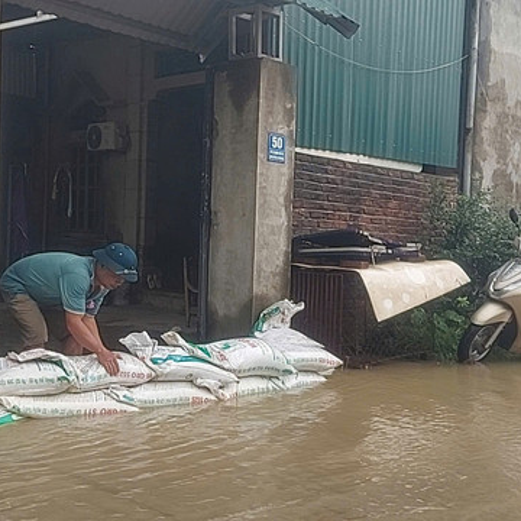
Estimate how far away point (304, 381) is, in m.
6.52
